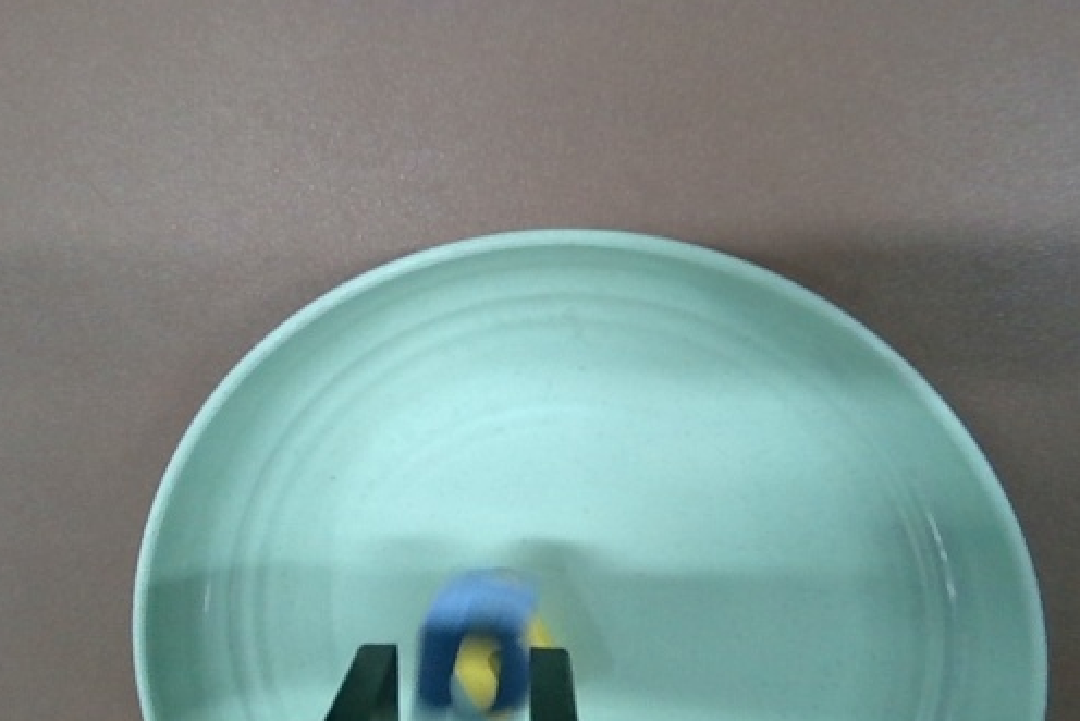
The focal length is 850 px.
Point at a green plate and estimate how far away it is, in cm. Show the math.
Pixel: (771, 543)
Opposite edges: (138, 581), (1029, 560)
Apparent size = sqrt((1029 - 138)**2 + (581 - 560)**2) = 891 px
Physical size ~ 19.0 cm
Distance = focal length * physical size / apparent size = 850 * 19.0 / 891 = 18.1 cm
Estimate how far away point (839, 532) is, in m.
0.193
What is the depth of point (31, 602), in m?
0.227
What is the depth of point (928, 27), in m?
0.178
